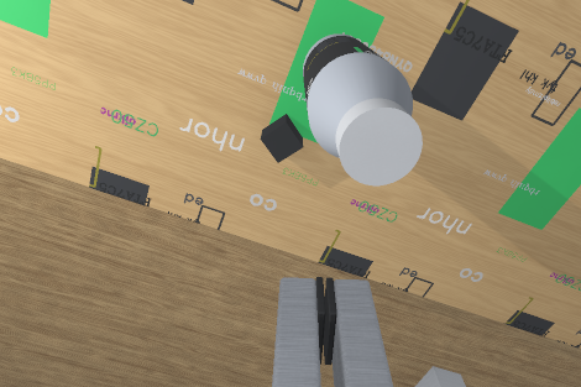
- the bottle L/R of the gripper: right
- EE-frame delta to the cube (centimetres; positive means left and up and forward): (+2.1, +0.0, +16.8)
- point (403,5) from gripper fingertips (centimetres): 21.8
